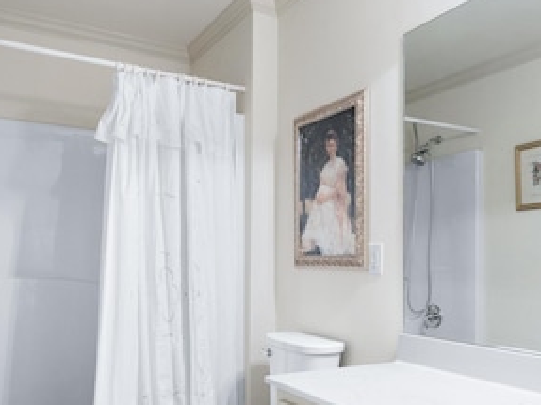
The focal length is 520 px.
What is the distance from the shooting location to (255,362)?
255 centimetres

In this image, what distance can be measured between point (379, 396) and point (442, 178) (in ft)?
2.59

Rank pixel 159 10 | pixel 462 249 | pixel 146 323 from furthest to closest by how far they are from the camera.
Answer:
pixel 159 10 → pixel 146 323 → pixel 462 249

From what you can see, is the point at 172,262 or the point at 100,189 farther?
the point at 100,189

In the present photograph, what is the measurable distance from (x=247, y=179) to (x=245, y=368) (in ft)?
3.09

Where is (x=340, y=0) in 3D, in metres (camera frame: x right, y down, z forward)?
(0.30, -0.82, 2.26)

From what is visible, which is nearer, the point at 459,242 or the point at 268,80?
the point at 459,242

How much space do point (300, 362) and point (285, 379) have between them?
0.62 meters

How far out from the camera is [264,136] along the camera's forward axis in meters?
2.68

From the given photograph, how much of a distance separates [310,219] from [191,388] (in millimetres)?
938

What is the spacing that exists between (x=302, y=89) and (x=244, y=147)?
1.39 ft

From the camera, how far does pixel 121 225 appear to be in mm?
2304

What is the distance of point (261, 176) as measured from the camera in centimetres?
266

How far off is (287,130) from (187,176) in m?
0.53

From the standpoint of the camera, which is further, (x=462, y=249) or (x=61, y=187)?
(x=61, y=187)

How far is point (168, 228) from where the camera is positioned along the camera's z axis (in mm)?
2408

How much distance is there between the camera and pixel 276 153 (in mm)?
2687

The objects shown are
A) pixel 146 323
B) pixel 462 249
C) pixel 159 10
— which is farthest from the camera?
pixel 159 10

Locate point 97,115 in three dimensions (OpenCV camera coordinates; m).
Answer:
(-1.01, -0.49, 3.25)

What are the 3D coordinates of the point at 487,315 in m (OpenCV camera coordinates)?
(0.66, 0.35, 1.53)

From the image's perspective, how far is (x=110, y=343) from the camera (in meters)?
2.23

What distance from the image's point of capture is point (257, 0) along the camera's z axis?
2684mm

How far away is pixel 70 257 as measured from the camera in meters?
3.11
